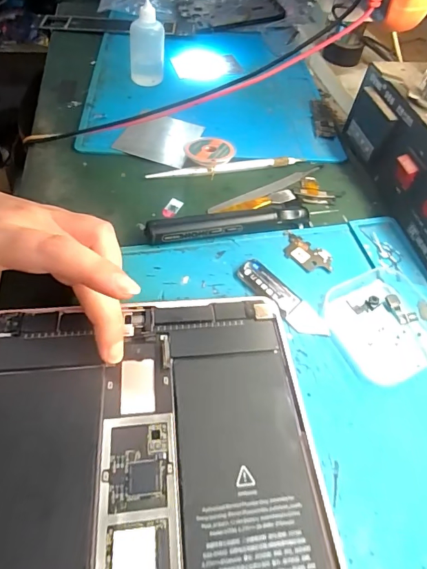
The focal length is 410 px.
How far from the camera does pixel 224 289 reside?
11.21 inches

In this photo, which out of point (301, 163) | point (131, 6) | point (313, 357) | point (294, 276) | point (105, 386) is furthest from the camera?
point (131, 6)

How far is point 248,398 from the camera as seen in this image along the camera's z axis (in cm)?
24.5

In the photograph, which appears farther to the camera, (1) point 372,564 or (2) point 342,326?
(2) point 342,326

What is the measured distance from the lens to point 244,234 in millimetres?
307

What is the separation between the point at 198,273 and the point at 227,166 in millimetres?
111

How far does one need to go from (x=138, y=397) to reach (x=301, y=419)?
88mm

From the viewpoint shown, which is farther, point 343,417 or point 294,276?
point 294,276

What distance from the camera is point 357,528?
226 millimetres

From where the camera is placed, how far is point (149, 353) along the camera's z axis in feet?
0.833

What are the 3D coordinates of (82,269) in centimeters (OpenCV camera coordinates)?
(-6.3, -1.1, 20.1)

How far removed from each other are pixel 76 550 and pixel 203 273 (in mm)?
153

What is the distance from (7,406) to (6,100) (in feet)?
4.562

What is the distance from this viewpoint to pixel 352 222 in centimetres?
32.4

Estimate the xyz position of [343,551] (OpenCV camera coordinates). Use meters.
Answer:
(0.057, 0.110, 0.220)

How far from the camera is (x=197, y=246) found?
300 millimetres

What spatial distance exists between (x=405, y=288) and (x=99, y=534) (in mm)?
226

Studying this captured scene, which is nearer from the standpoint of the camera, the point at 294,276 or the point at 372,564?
the point at 372,564

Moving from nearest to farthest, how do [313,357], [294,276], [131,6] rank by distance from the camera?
[313,357] → [294,276] → [131,6]

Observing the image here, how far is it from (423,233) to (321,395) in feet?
0.458

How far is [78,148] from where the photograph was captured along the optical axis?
34.0 centimetres

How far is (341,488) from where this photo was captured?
234 mm

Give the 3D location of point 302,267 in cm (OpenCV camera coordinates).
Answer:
(6.3, -1.8, 30.0)
